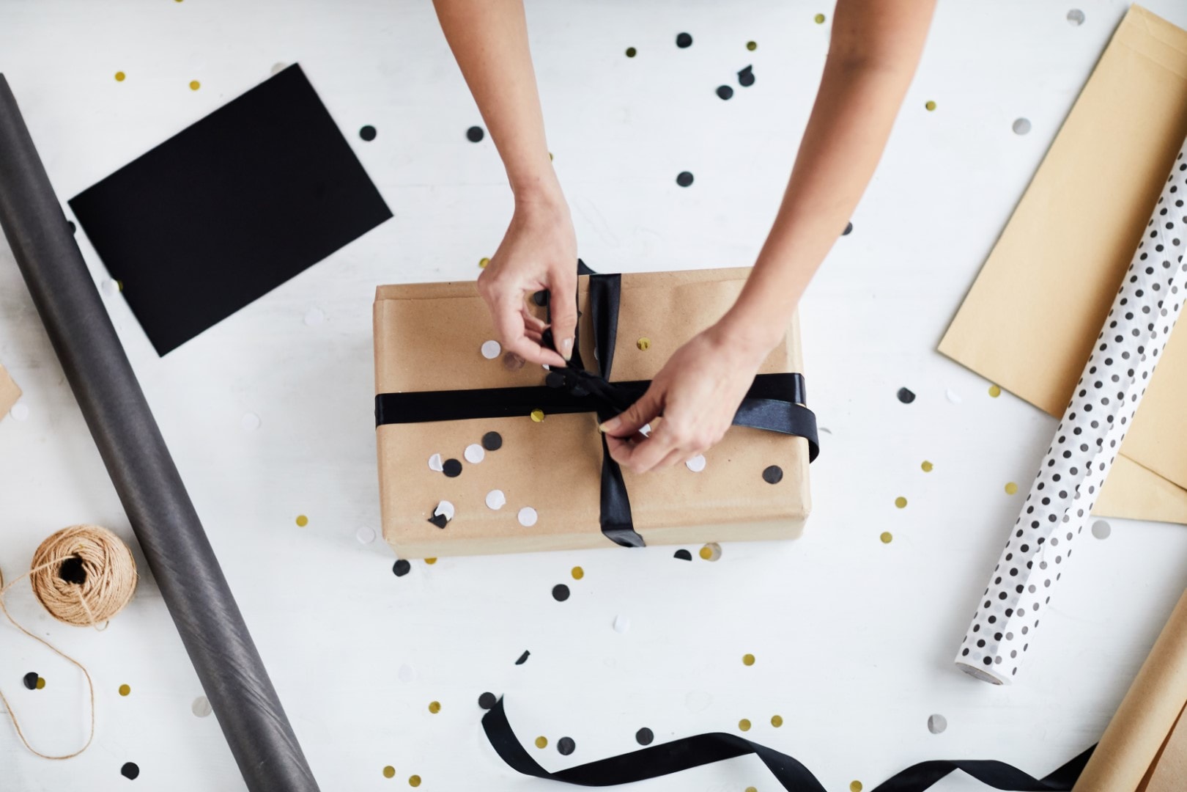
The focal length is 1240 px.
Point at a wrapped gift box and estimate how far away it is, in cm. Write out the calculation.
Location: (560, 443)
Opposite edges: (379, 414), (806, 446)
Apparent span = √((806 − 379)² + (446 − 414)²) = 428 px
Actual span ≈ 30.2 cm
Depth = focal length × actual span / apparent span = 1240 × 30.2 / 428 = 87.5 cm
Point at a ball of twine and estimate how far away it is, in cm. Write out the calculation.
Location: (83, 575)
Opposite edges: (30, 571), (135, 578)
Apparent span = √((135 − 30)² + (578 − 571)²) = 105 px
Actual span ≈ 7.9 cm
Depth = focal length × actual span / apparent span = 1240 × 7.9 / 105 = 93.3 cm
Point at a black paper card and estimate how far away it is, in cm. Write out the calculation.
Location: (229, 208)
Opposite edges: (113, 277), (346, 141)
Apparent span = √((346 − 113)² + (277 − 141)²) = 270 px
Actual span ≈ 22.0 cm
Depth = focal length × actual span / apparent span = 1240 × 22.0 / 270 = 101.0 cm
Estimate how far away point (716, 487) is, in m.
0.865
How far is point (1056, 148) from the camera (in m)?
0.998
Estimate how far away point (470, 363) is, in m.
0.882
